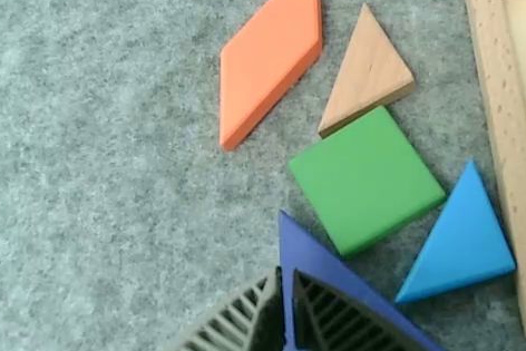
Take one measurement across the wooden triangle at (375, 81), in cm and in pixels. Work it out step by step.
Physical span ≈ 2.3 cm
Endpoints: (340, 69), (407, 93)
Apparent span = √((407 − 340)² + (93 − 69)²) = 71 px
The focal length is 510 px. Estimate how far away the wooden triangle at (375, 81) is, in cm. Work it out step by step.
Depth = focal length × physical span ÷ apparent span = 510 × 2.3 ÷ 71 = 16.5 cm
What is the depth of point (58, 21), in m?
0.193
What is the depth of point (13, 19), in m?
0.197
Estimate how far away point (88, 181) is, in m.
0.173
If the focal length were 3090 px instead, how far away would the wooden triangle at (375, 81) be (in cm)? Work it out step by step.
Depth = focal length × physical span ÷ apparent span = 3090 × 2.3 ÷ 71 = 100.1 cm
